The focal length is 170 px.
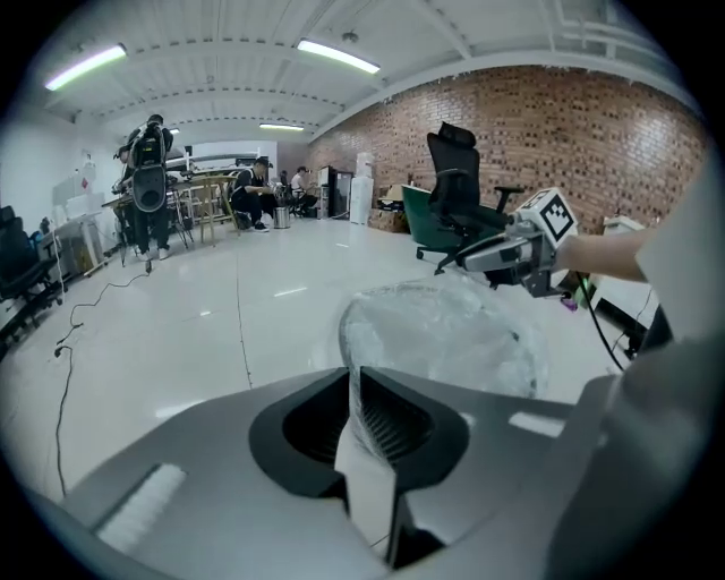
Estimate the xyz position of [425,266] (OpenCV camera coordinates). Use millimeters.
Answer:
(486, -156, 1178)

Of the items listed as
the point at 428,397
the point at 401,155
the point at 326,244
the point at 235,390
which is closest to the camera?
the point at 428,397

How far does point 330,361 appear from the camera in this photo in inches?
17.31

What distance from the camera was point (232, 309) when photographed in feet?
1.972

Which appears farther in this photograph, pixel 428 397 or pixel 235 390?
pixel 235 390

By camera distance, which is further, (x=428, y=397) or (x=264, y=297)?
(x=264, y=297)

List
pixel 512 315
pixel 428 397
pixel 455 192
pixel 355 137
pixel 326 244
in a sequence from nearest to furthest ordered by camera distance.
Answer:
pixel 428 397
pixel 512 315
pixel 455 192
pixel 326 244
pixel 355 137

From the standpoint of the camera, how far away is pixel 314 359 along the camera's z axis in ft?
1.449

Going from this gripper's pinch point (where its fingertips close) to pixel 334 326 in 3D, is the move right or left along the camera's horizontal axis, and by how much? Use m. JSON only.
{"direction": "left", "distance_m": 0.086}

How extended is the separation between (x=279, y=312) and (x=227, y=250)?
1203 mm

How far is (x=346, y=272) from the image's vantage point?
994 mm

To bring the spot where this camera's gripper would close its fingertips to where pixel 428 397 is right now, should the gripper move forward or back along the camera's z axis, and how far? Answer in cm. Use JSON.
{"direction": "back", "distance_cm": 4.7}

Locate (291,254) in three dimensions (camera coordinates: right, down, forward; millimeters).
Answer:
(-510, -264, 1262)

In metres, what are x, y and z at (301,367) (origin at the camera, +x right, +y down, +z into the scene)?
(-0.146, 0.208, 0.414)

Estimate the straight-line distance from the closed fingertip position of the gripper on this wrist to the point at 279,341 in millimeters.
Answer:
467

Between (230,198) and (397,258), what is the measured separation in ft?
8.340

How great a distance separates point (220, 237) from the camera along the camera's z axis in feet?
6.121

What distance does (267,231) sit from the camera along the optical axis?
6.927 feet

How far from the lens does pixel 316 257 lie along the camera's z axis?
1209 millimetres

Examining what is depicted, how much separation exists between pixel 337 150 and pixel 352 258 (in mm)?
4022

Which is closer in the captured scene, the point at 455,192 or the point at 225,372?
the point at 225,372

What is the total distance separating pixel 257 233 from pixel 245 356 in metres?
2.052

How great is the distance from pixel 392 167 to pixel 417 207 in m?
1.418

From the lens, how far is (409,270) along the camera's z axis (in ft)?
3.566

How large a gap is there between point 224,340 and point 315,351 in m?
0.305

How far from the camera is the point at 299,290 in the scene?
2.523ft

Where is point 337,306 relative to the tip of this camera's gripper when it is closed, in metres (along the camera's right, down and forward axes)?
(-0.091, 0.019, 0.565)
